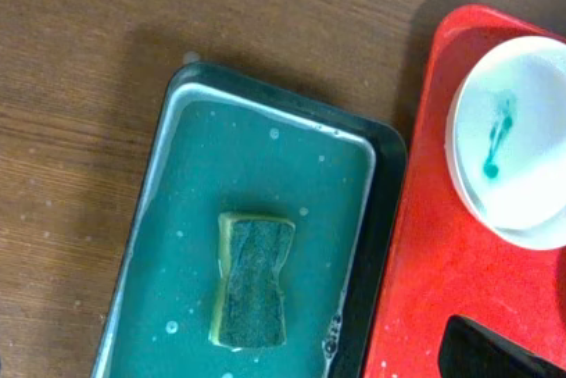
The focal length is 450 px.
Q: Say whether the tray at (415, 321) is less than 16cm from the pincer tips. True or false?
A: false
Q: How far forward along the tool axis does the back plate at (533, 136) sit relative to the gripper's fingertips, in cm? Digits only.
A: 32.5
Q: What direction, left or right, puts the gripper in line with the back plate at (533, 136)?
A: right
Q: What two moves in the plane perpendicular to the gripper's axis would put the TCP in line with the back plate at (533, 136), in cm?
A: 29.1 to the right; 7.2 down
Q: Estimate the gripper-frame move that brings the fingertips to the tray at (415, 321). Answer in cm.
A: 16.5 to the right; 20.0 down; 22.1 forward
